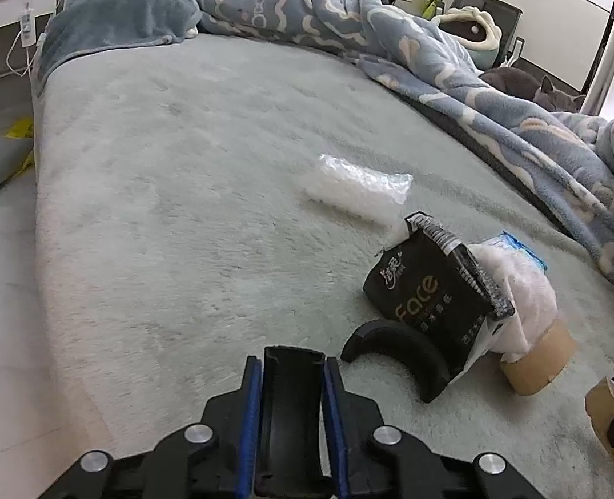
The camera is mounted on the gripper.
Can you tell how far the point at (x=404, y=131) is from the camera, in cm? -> About 42.9 cm
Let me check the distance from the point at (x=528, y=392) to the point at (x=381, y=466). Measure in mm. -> About 126 mm
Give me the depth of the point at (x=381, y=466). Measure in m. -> About 0.068 m
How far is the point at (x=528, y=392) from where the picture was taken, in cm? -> About 14.4 cm
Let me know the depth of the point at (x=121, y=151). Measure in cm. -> About 27.4 cm
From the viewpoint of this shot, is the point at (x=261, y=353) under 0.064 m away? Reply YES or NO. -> NO
